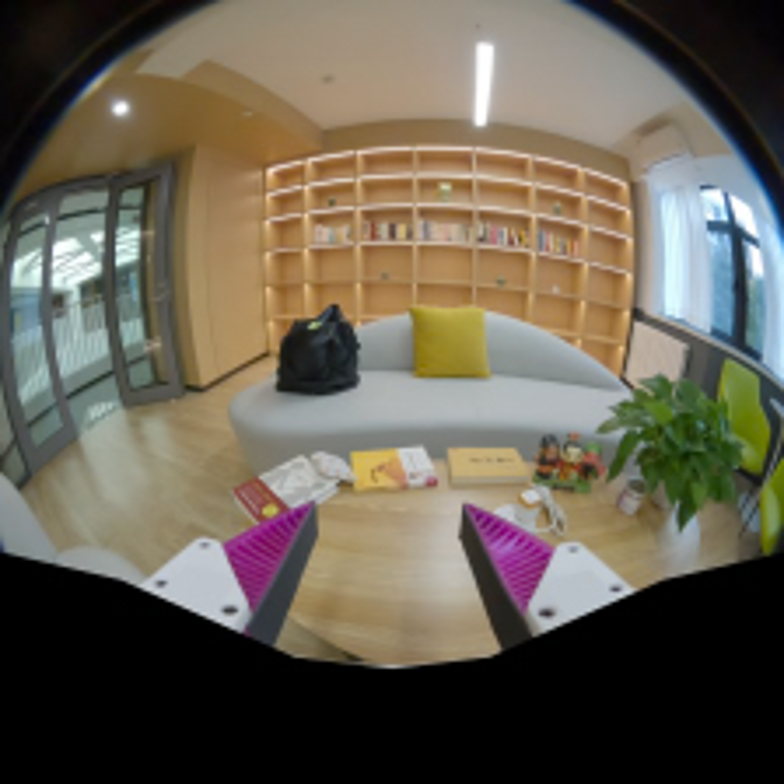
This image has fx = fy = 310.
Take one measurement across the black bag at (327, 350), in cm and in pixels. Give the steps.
Actual span ~ 34.4 cm
Opposite edges: (281, 350), (358, 350)
Span in pixels = 358 - 281 = 77 px
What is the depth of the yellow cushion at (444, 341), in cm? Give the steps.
Actual span ~ 36.4 cm
Opposite edges: (414, 341), (484, 341)
Span in pixels = 484 - 414 = 70 px
Distance = focal length * actual span / span in pixels = 310 * 36.4 / 70 = 161.2 cm
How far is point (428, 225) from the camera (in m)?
2.609
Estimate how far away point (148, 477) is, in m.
1.194
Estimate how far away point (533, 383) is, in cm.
148.5
